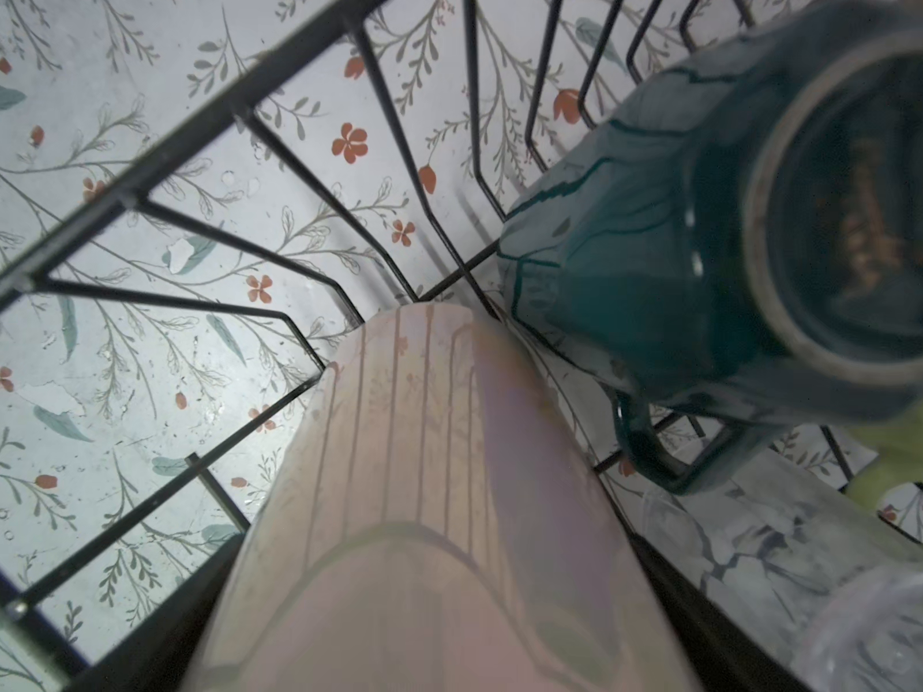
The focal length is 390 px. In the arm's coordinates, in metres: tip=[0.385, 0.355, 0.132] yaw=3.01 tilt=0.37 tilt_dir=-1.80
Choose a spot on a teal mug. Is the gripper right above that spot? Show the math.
Teal mug: pixel (668, 257)
Spot straight below the gripper: (432, 421)
Offset right in the picture ≈ 0.038 m
Offset up in the picture ≈ 0.067 m
Picture right, in the arm's axes = (cos(yaw), sin(yaw)) = (cos(3.01), sin(3.01)) = (-0.991, 0.131)
Picture up, in the arm's axes = (-sin(yaw), cos(yaw)) = (-0.131, -0.991)
Move = offset right · picture right + offset up · picture up = 0.038 · (-0.991, 0.131) + 0.067 · (-0.131, -0.991) = (-0.046, -0.061) m
Target = tip + move = (0.385, 0.355) + (-0.046, -0.061) = (0.339, 0.294) m
Length of the move = √((-0.046)² + (-0.061)²) = 0.076 m
Lined up (within 0.02 m)? 0.076 ≥ 0.02, so no
